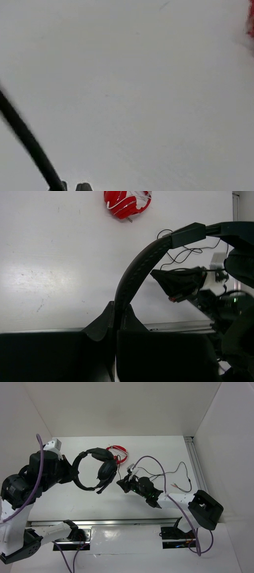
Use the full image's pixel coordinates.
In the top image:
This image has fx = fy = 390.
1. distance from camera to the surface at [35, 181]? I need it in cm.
~32.8 cm
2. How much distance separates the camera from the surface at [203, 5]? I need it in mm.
~419 mm
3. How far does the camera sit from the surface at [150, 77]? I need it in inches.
~14.7 in
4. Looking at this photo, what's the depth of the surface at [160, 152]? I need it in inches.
~12.8 in
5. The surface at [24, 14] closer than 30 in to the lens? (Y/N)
Y
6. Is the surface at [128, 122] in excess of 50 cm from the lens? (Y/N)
N
